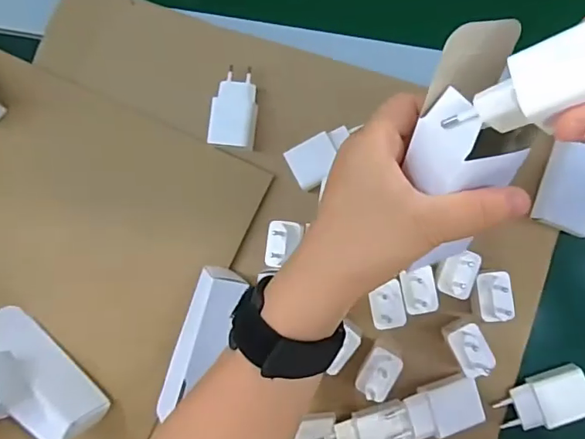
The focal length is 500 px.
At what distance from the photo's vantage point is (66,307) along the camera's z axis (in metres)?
0.546

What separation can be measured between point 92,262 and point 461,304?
1.285 ft

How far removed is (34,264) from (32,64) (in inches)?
7.96

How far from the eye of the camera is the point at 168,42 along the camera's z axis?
497 millimetres

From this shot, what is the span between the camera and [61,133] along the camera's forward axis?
54.5 cm

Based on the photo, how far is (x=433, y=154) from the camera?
22.7 cm

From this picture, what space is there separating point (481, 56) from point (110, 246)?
0.489 metres

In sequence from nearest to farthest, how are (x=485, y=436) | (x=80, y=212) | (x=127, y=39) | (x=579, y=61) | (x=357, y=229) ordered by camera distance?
(x=579, y=61) < (x=357, y=229) < (x=485, y=436) < (x=127, y=39) < (x=80, y=212)

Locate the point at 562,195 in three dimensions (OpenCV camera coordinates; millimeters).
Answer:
(234, -21, 413)

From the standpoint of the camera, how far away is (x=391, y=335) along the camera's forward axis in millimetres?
453

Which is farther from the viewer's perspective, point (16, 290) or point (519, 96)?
point (16, 290)

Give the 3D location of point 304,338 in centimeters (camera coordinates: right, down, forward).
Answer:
(0.6, 5.8, 24.9)

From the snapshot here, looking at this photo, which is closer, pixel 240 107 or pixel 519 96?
pixel 519 96

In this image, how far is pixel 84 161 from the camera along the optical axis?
22.37 inches

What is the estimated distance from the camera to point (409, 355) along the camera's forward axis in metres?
0.452

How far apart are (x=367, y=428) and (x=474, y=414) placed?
0.090m

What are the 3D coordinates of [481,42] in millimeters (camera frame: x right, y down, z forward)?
(81, -76, 206)

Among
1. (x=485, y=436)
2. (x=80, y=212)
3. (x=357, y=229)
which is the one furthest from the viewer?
(x=80, y=212)

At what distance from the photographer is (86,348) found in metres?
0.562

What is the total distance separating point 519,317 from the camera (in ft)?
1.425

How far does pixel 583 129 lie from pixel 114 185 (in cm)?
52.4

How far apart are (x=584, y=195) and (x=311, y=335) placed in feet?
0.960

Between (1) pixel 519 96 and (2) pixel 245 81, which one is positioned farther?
(2) pixel 245 81
